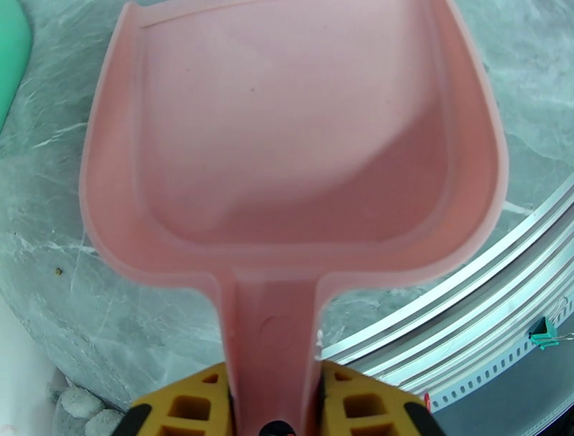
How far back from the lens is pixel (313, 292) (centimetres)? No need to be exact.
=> 6 centimetres from the camera.
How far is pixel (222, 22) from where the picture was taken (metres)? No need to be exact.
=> That's 0.10 metres.
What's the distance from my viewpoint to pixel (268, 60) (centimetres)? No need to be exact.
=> It's 10 centimetres away.
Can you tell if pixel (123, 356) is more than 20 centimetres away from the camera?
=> Yes.
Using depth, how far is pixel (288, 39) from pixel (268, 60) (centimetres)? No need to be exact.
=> approx 1 centimetre
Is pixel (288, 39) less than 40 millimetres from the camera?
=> No.
